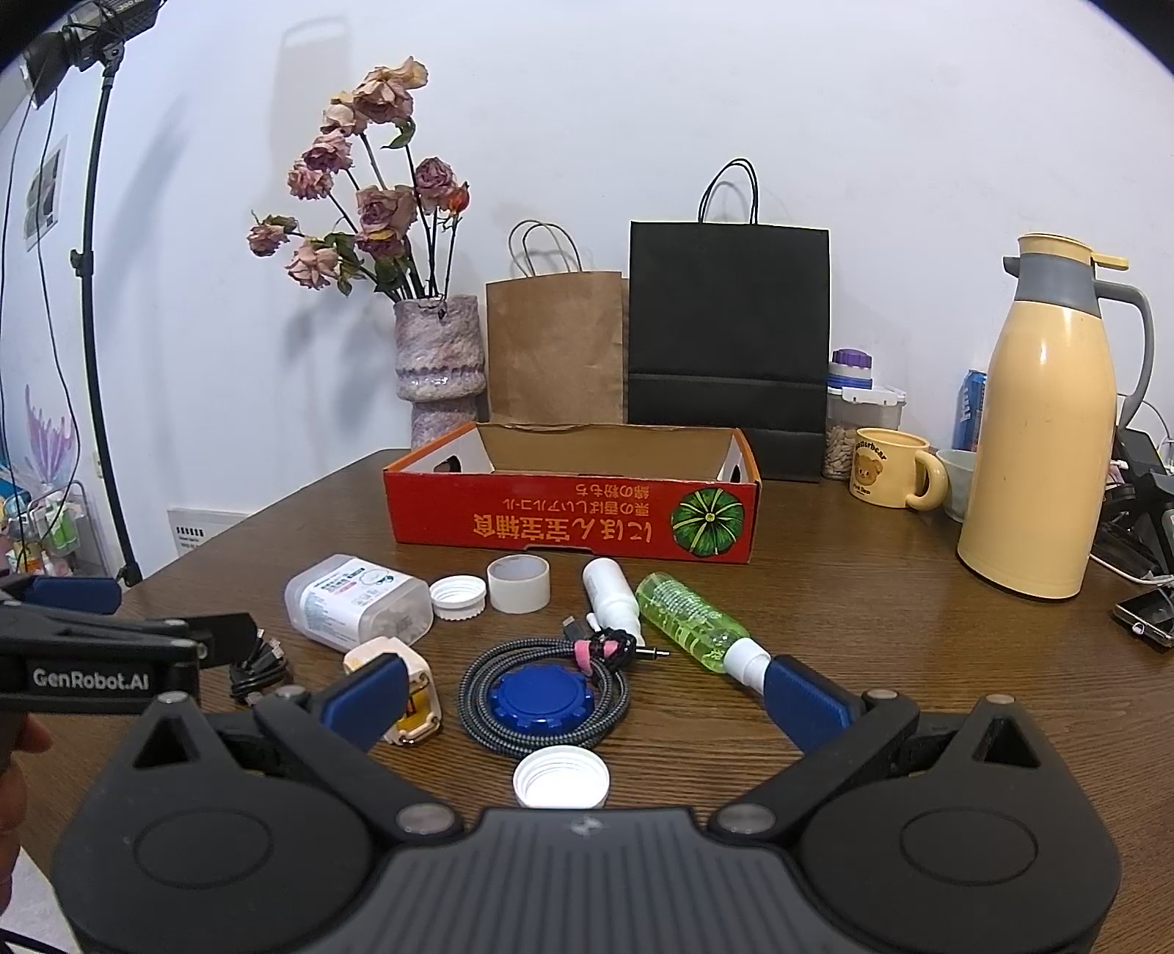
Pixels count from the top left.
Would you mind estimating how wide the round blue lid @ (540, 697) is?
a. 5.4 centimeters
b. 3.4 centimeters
a
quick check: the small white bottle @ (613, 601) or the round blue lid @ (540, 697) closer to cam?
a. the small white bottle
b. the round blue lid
b
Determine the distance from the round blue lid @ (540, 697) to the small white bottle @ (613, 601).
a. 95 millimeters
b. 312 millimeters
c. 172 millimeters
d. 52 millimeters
a
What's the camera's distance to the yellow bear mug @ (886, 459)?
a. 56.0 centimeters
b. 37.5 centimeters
a
